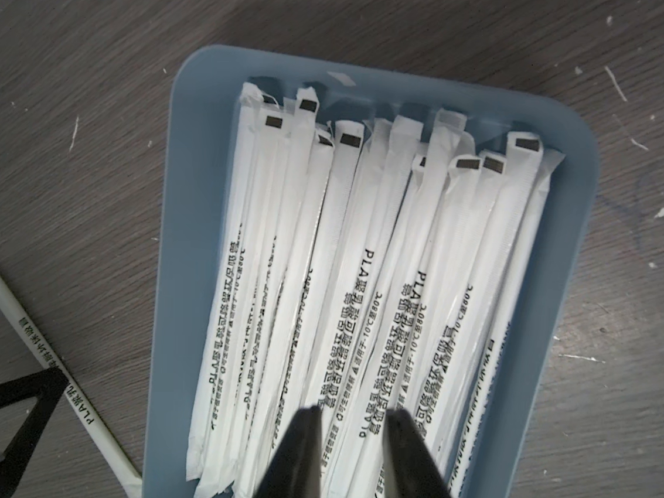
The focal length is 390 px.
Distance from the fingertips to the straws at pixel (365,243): 4.4 inches.
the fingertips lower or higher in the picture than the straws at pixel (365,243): Lower.
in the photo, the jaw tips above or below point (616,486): Above.
